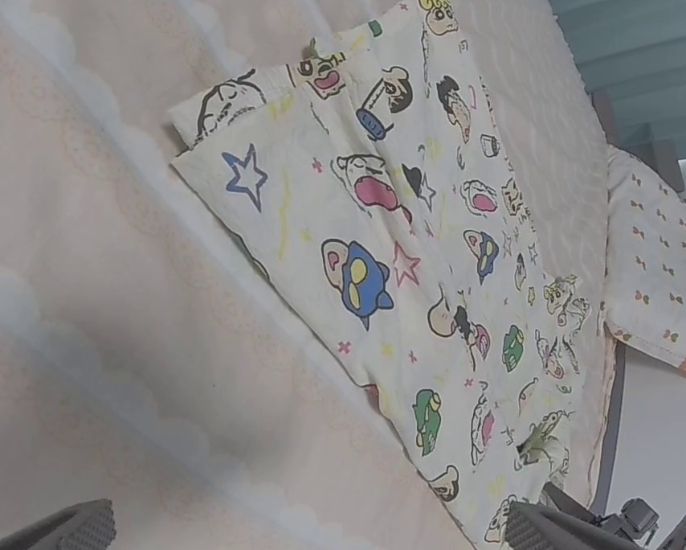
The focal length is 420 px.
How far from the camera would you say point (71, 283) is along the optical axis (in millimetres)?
126

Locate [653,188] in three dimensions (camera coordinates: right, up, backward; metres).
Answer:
(0.933, 0.270, -1.088)

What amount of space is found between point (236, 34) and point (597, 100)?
1742 millimetres

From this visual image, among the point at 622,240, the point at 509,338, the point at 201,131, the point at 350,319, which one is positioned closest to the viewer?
the point at 201,131

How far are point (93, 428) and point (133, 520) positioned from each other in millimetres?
42

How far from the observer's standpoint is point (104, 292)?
134 mm

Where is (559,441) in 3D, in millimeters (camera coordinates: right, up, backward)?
(283, -208, -481)

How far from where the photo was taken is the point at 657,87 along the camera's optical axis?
132.5 centimetres

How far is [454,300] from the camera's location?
0.275 meters

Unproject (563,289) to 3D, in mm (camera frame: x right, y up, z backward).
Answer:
(301, -16, -535)

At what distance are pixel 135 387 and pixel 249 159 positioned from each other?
101mm

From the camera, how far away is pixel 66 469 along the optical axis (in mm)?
117

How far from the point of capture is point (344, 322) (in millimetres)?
210

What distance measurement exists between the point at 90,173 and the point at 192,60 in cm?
7.7

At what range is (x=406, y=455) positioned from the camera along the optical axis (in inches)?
10.23

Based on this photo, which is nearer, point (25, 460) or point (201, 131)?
point (25, 460)

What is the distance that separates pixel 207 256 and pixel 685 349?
1151 millimetres

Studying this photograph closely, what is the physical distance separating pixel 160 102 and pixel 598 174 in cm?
113.3

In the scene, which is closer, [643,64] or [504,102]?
[504,102]

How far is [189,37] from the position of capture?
0.173 meters

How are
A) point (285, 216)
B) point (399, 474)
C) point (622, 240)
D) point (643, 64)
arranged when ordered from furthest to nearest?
point (643, 64)
point (622, 240)
point (399, 474)
point (285, 216)

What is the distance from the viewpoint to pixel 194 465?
0.152m

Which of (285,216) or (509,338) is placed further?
(509,338)
